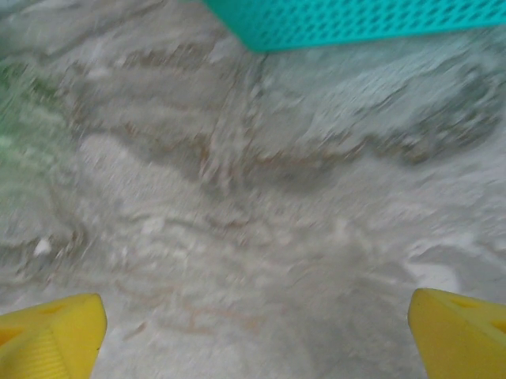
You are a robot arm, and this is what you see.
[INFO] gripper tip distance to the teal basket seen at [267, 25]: 0.251 m
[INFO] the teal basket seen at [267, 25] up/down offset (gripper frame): 0.088 m up
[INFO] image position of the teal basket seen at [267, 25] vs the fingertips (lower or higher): higher
